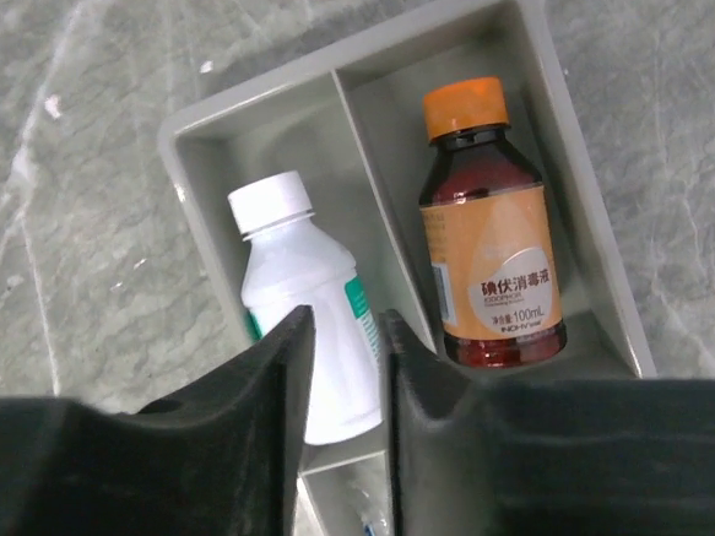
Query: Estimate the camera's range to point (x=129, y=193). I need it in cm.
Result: roughly 22.2 centimetres
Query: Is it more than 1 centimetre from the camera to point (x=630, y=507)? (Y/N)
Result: Y
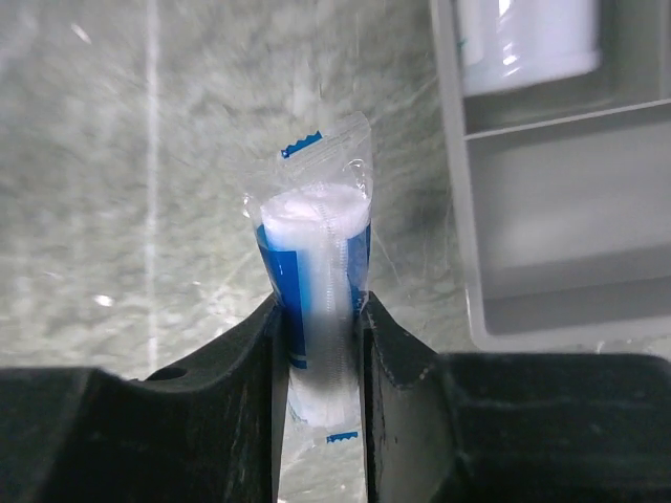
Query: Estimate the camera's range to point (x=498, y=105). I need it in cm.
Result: roughly 17.3 centimetres
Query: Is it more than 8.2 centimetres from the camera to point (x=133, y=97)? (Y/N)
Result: Y
